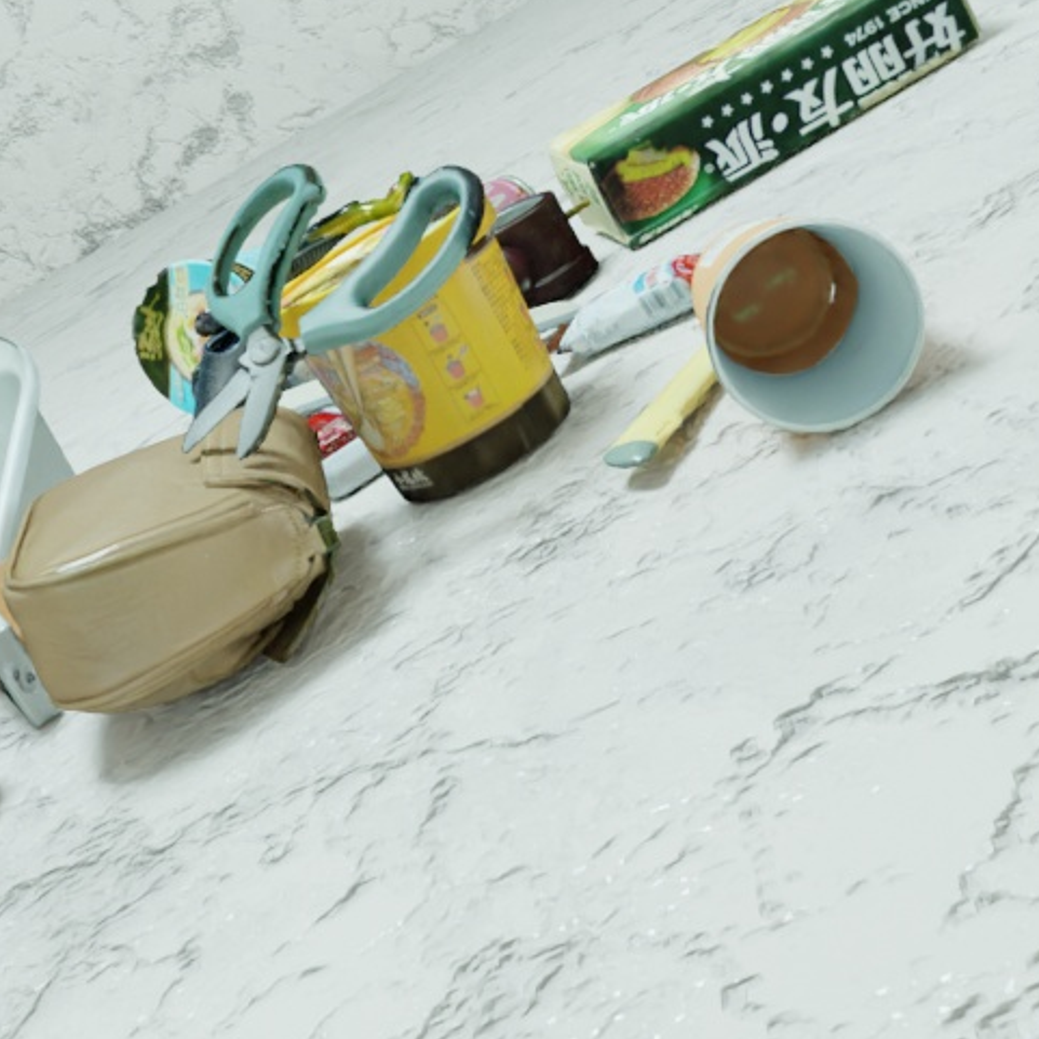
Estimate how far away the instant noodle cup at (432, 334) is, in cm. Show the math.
Edges: (402, 203), (545, 442)
Physical span across the view: about 13.0 cm
Apparent span = sqrt((545 - 402)^2 + (442 - 203)^2) = 279 px
Focal length: about 1980 px
Depth = focal length * physical span / apparent span = 1980 * 13.0 / 279 = 92.3 cm
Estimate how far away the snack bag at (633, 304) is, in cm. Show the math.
Edges: (551, 342), (691, 279)
Physical span across the view: about 7.6 cm
Apparent span = sqrt((691 - 551)^2 + (342 - 279)^2) = 154 px
Depth = focal length * physical span / apparent span = 1980 * 7.6 / 154 = 97.7 cm
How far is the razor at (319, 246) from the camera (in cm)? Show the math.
Edges: (197, 336), (412, 173)
Physical span across the view: about 12.3 cm
Apparent span = sqrt((412 - 197)^2 + (336 - 173)^2) = 270 px
Depth = focal length * physical span / apparent span = 1980 * 12.3 / 270 = 90.2 cm
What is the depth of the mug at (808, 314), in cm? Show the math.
Edges: (696, 319), (925, 319)
Physical span across the view: about 8.9 cm
Apparent span = 925 - 696 = 229 px
Depth = focal length * physical span / apparent span = 1980 * 8.9 / 229 = 77.0 cm
